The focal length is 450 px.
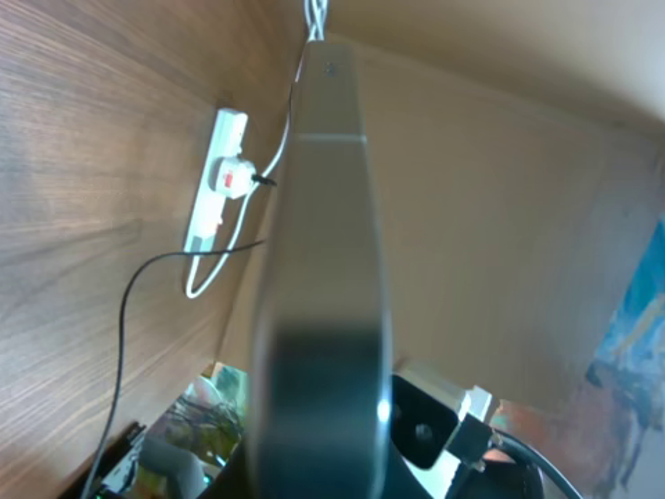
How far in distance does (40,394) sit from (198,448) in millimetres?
2089

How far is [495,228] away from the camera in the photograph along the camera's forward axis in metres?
0.94

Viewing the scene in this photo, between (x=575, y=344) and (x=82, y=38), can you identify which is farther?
(x=575, y=344)

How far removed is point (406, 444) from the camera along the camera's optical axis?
228 millimetres

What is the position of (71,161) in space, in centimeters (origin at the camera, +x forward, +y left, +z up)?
(33.0, 19.6, 6.6)

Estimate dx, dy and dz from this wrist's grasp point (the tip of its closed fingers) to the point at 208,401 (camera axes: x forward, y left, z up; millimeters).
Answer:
(2360, 683, -803)

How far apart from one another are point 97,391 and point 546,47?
2.545 ft

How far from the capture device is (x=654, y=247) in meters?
2.37

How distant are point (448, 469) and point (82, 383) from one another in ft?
1.34

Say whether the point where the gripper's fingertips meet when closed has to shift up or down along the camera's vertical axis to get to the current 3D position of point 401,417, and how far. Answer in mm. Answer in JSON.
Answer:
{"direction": "down", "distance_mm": 51}

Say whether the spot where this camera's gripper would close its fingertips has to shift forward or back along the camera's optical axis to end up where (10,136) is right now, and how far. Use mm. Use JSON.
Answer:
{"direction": "forward", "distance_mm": 174}

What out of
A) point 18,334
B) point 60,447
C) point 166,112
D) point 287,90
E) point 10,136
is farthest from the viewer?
point 287,90

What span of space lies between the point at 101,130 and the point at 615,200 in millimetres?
948

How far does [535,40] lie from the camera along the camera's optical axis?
0.67 meters

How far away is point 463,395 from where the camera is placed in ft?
0.72

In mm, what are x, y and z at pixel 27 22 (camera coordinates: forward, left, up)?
(253, 176, 131)

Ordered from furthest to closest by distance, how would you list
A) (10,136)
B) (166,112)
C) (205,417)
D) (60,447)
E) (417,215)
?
(205,417) → (417,215) → (60,447) → (166,112) → (10,136)

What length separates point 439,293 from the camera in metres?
0.97

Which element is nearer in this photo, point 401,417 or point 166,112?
point 401,417

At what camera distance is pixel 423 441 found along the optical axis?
0.732 ft

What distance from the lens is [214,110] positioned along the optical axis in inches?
21.32

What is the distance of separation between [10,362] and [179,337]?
38.8 centimetres

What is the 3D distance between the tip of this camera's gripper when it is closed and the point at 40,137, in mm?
295

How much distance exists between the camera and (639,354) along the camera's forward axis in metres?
2.43

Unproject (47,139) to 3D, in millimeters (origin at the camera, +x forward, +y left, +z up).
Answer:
(300, 194, 75)

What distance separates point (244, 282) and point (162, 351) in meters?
0.36

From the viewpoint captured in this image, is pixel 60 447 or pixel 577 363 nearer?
pixel 60 447
